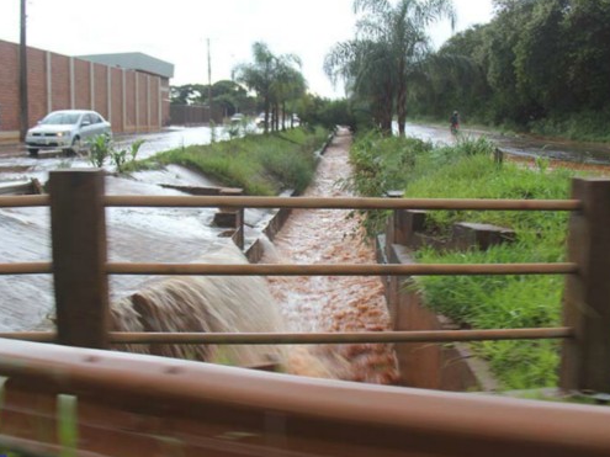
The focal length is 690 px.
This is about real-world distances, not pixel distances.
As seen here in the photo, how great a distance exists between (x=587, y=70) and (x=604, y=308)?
37493mm

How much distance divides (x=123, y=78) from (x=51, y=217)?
5002cm

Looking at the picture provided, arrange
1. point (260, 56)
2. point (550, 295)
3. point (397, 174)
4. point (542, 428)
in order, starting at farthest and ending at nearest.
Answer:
point (260, 56) > point (397, 174) > point (550, 295) > point (542, 428)

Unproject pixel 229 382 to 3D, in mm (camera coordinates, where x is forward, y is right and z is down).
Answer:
(1712, -186, 381)

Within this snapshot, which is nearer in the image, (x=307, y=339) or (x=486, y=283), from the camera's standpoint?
(x=307, y=339)

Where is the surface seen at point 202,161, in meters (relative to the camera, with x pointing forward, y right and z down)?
(16.56, -2.46, -1.60)

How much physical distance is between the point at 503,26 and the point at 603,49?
32.9ft

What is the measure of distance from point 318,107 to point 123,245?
4577 cm

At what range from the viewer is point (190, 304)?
18.7 ft

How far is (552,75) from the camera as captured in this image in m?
38.8

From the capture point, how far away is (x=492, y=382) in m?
3.77

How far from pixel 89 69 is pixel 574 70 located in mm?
28572

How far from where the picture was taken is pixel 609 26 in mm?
34711

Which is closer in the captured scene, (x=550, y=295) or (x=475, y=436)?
(x=475, y=436)

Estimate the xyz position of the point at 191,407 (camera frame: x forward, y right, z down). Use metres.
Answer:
(1.80, -0.30, 0.47)

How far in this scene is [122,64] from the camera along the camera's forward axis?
225ft

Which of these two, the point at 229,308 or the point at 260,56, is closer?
the point at 229,308

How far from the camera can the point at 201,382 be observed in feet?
5.68

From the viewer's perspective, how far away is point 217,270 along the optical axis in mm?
2921

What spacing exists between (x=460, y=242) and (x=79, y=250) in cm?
433

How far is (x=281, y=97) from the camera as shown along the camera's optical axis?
117 ft

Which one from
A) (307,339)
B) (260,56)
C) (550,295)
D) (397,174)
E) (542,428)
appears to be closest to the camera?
(542,428)

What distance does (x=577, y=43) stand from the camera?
3619 centimetres
